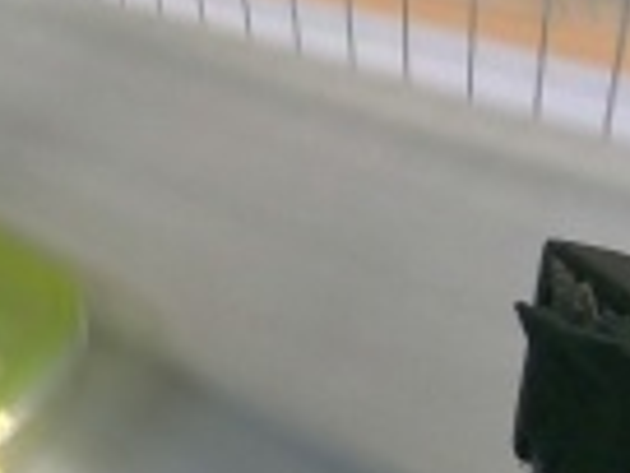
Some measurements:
[INFO] the point at (359, 30) observed depth (mm): 442
[INFO] range to the point at (81, 146) (mm): 411
[INFO] shallower of the point at (484, 81) and the point at (428, 331): point at (428, 331)
[INFO] the point at (108, 289) z-depth (mm): 359
